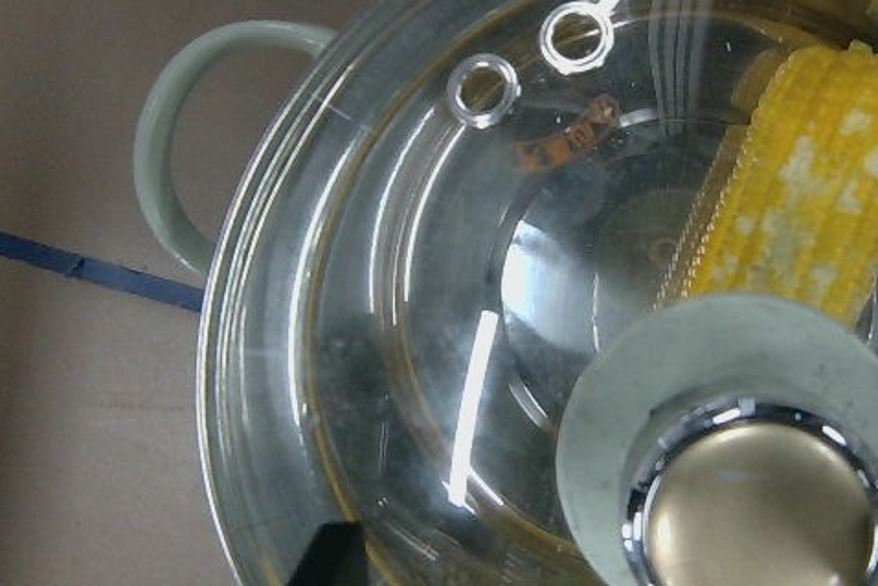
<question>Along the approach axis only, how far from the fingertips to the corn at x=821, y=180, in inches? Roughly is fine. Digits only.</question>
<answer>3</answer>
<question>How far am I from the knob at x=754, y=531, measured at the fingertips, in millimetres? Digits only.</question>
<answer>30</answer>
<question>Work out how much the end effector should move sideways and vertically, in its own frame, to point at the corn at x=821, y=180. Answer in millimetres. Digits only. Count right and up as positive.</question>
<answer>+59, +62</answer>
